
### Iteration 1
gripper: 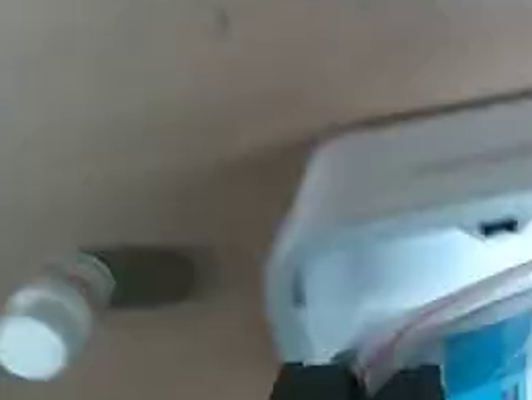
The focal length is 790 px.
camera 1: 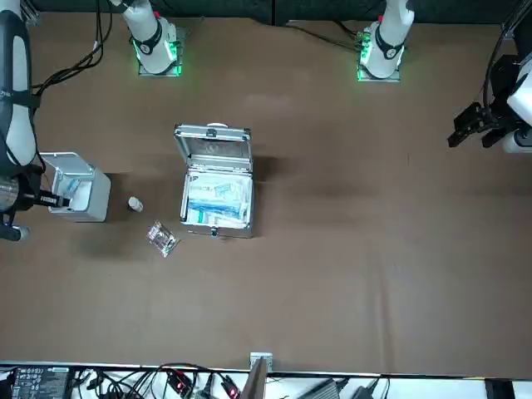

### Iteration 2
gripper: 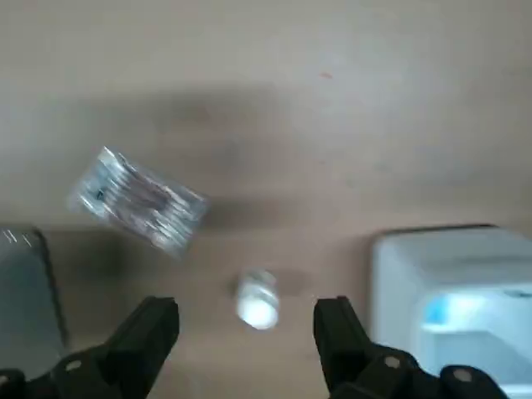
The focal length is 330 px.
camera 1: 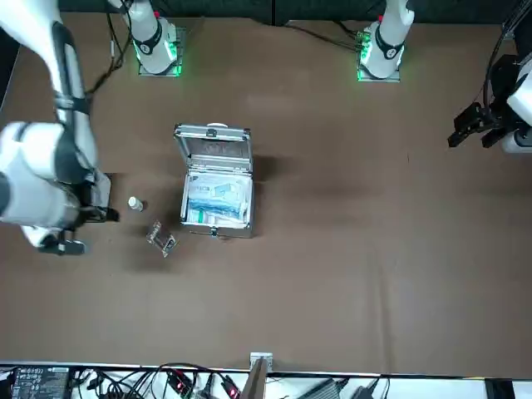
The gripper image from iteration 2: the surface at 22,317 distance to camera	326mm.
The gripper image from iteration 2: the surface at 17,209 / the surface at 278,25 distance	314mm.
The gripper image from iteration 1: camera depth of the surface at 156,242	386mm.
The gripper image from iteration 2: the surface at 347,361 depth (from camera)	99mm.
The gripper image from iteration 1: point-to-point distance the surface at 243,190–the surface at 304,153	34mm.
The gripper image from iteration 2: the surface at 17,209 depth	331mm.
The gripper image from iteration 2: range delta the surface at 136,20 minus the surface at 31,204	-49mm.
